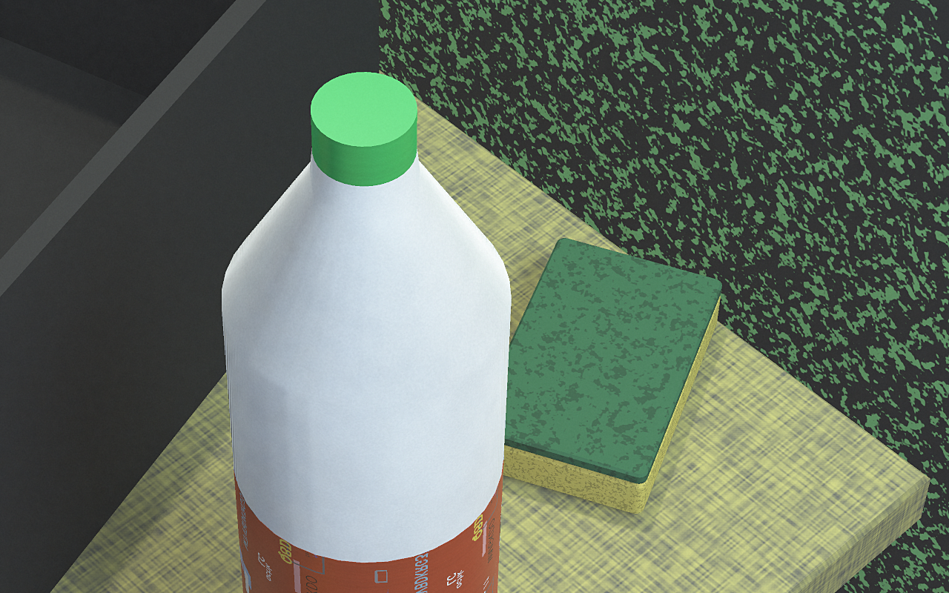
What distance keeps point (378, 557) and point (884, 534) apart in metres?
0.30

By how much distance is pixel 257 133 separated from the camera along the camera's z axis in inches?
39.85

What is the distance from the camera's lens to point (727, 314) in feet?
4.36

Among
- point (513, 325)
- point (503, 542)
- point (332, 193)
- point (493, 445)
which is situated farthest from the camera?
point (513, 325)

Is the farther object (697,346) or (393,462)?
(697,346)

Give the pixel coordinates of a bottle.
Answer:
(367, 368)

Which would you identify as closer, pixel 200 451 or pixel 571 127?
pixel 200 451

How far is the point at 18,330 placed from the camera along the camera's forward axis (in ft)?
2.93

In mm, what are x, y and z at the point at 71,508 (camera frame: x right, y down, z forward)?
(-152, 80, 988)

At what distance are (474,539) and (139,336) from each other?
7.92 inches

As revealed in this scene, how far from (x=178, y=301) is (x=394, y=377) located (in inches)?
10.22

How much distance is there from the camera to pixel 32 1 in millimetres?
1171

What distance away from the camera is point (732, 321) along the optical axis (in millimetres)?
1329

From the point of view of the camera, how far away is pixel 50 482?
0.96 metres

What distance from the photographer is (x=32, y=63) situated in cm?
119.0

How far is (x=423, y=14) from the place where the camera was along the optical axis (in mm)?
1393

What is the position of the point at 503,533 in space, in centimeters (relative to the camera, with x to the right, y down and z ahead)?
(1.1, 9.3, 102.3)

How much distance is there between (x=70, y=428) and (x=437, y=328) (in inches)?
9.62
